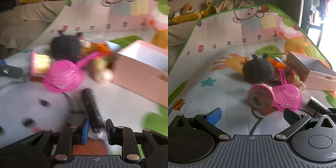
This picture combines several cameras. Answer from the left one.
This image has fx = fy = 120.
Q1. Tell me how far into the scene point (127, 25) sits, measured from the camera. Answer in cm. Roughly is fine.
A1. about 52 centimetres

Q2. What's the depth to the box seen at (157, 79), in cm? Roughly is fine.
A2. about 20 centimetres

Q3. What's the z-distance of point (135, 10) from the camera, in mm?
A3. about 485 millimetres

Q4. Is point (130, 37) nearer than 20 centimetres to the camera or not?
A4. no

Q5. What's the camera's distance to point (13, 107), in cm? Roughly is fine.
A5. about 19 centimetres

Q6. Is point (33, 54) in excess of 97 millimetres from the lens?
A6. yes

